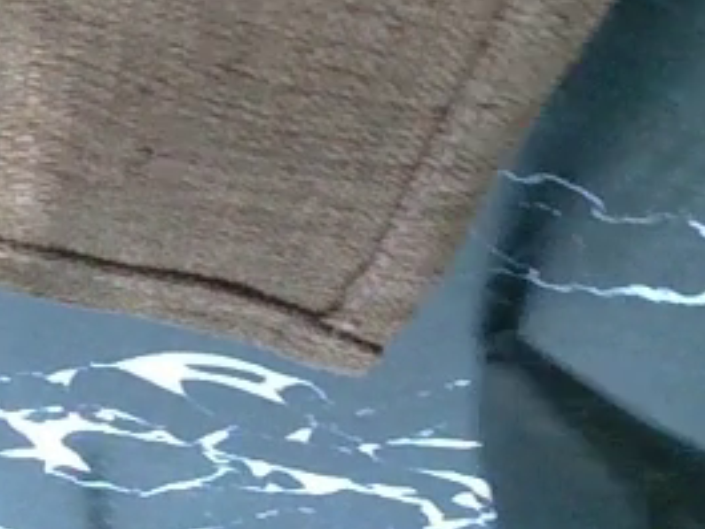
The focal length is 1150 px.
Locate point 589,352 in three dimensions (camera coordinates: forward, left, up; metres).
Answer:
(0.151, -0.030, -0.011)

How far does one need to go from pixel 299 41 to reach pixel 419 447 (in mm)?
82

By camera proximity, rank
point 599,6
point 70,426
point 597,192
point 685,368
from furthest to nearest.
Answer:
point 70,426
point 685,368
point 597,192
point 599,6

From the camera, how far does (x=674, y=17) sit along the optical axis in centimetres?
10.5

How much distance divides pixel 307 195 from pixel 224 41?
0.94 inches

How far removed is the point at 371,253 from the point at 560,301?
0.024 meters

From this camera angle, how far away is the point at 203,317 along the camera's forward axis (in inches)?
5.79

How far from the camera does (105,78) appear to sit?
0.382ft

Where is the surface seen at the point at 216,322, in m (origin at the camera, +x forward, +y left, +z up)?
(0.148, 0.018, -0.007)

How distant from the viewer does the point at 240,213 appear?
0.132 m

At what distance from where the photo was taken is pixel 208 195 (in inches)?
5.14

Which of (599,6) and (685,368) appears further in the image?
(685,368)

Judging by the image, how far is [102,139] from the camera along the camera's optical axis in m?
0.124

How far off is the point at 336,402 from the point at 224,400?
16 millimetres

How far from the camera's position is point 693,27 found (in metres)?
0.106

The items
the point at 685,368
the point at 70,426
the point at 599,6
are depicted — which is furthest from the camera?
the point at 70,426

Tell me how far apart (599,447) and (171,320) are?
66 mm

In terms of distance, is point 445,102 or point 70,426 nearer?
point 445,102

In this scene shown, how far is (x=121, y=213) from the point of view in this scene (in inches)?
5.28

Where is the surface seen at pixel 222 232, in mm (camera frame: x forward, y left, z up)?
(136, 16, 4)

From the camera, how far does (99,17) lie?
110mm

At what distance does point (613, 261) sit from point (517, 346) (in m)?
0.015
